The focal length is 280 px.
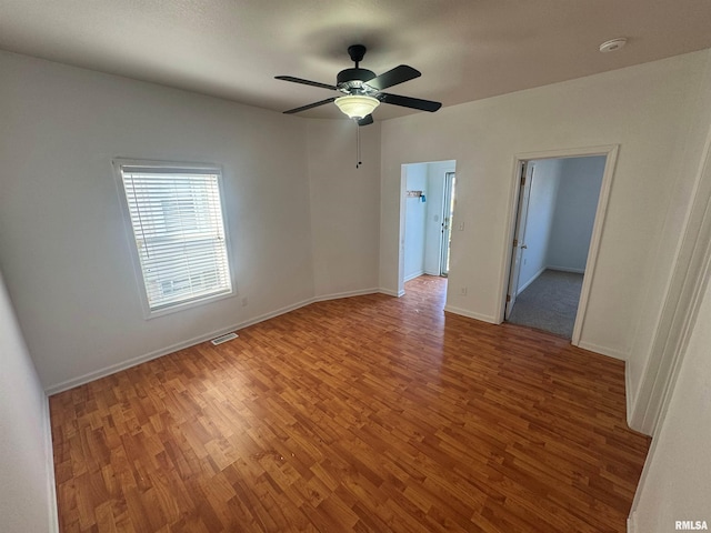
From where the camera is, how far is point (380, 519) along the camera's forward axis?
4.97 feet

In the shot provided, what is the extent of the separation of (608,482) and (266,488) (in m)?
2.06

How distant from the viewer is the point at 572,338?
3.21 meters

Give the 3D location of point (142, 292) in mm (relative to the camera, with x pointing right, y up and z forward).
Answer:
(-2185, -268, 2875)

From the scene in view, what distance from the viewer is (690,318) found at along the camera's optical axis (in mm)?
1726

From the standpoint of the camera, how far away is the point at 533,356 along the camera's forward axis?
2.97m

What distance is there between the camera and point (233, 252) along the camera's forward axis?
3545 millimetres

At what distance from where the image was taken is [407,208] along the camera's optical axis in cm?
524

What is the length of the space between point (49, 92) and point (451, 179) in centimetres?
547

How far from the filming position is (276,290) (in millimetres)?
4098

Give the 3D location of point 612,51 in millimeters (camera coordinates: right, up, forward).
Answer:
(1968, 1645, 2143)

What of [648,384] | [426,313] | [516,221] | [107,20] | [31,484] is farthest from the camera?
[426,313]

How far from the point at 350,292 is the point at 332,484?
328cm

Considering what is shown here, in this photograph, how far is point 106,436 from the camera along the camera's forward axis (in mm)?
2057

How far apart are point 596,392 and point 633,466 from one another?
77 centimetres

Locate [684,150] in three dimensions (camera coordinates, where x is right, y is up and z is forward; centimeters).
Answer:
(268, 94, 228)

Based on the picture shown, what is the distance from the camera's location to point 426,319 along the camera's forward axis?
155 inches

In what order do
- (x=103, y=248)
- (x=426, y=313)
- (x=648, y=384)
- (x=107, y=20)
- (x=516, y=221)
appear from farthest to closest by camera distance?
(x=426, y=313)
(x=516, y=221)
(x=103, y=248)
(x=648, y=384)
(x=107, y=20)

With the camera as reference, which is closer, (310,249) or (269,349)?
(269,349)

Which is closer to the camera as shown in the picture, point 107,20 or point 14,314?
point 107,20

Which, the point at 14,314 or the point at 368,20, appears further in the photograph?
the point at 14,314

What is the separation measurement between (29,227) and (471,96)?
14.3 feet

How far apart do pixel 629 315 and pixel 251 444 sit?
370 cm
